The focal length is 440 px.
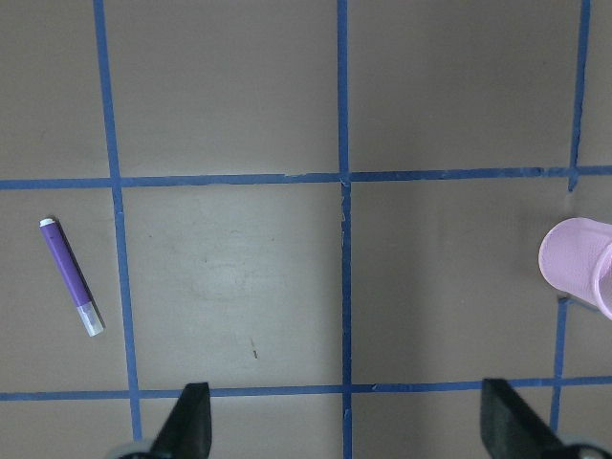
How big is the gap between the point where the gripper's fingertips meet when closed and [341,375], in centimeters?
35.9

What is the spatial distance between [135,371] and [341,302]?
246 mm

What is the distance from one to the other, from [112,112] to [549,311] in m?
0.516

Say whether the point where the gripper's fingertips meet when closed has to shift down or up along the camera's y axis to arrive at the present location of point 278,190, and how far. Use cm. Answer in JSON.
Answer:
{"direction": "up", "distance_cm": 10.0}

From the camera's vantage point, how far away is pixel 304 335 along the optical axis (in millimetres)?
495

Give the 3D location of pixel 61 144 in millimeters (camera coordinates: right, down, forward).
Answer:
(-256, -90, 460)

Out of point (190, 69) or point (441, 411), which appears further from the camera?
point (441, 411)

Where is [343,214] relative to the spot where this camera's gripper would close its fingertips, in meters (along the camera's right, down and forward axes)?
(0.025, -0.075, 0.313)

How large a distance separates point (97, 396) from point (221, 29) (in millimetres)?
424

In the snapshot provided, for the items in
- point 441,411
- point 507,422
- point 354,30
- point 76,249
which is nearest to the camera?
point 507,422

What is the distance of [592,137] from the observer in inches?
18.23

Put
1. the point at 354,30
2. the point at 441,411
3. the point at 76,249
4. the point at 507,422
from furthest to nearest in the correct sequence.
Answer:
the point at 441,411 > the point at 76,249 > the point at 354,30 > the point at 507,422

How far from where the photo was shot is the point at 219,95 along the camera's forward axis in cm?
45.3

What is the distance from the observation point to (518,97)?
45.6 centimetres

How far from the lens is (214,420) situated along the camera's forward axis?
0.511 meters

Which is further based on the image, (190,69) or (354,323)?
(354,323)

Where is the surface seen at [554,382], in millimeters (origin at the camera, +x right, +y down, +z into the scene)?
(281, 172, 505)

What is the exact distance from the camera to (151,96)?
453 mm

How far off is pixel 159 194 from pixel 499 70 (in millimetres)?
375

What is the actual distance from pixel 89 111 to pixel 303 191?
9.24 inches

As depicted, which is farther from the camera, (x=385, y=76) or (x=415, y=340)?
(x=415, y=340)

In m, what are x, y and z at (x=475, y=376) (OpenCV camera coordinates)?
(0.190, 0.165, 0.504)

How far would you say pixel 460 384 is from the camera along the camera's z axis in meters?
0.506

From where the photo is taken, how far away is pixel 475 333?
49.6cm

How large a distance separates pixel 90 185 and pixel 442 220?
0.375 metres

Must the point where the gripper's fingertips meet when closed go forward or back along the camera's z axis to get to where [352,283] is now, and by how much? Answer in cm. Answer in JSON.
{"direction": "forward", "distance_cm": 32.6}

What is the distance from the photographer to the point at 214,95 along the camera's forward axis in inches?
17.84
